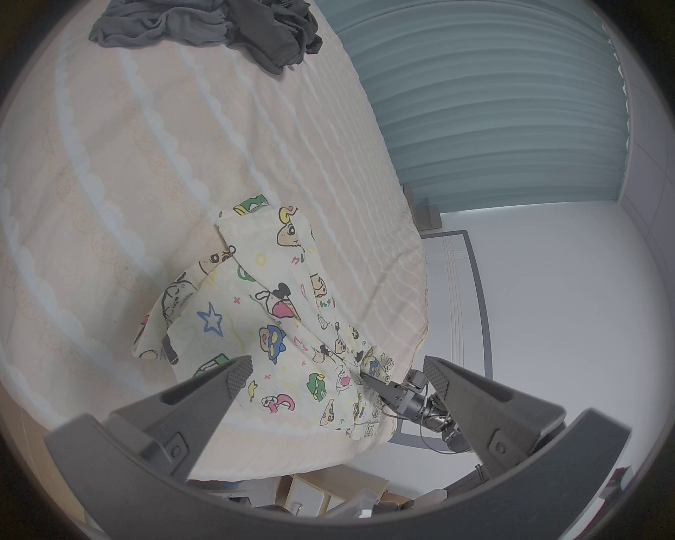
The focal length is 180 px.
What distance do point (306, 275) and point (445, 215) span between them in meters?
1.74

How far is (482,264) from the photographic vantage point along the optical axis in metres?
1.07

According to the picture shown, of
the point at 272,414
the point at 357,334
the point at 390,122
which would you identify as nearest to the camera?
the point at 272,414

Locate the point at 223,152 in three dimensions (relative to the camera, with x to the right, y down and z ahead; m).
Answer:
(-0.123, -0.129, 0.157)

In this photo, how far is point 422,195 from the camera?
154.5 centimetres

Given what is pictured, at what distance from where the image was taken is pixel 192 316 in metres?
0.11

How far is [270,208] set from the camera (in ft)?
0.68

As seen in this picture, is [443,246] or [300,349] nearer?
[300,349]

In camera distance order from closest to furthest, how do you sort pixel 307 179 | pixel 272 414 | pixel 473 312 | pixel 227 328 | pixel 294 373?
pixel 227 328
pixel 272 414
pixel 294 373
pixel 307 179
pixel 473 312

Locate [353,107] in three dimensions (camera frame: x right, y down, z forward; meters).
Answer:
(0.065, -0.622, 0.551)

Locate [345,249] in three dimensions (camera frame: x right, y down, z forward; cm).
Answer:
(1.9, -4.2, 37.9)

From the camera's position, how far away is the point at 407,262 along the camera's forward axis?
2.614ft

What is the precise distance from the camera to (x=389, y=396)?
276mm

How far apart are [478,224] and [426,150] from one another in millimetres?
753

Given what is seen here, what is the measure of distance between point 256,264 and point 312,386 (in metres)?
0.19

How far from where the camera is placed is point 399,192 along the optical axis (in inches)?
42.95

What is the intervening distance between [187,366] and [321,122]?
0.47 meters

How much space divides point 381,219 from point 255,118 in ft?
1.75

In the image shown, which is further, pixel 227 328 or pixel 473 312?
pixel 473 312

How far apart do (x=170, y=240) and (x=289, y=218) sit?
0.426 feet

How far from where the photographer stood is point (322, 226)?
0.31 m

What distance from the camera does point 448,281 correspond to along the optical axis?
1.11 m

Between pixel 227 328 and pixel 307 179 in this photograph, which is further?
pixel 307 179
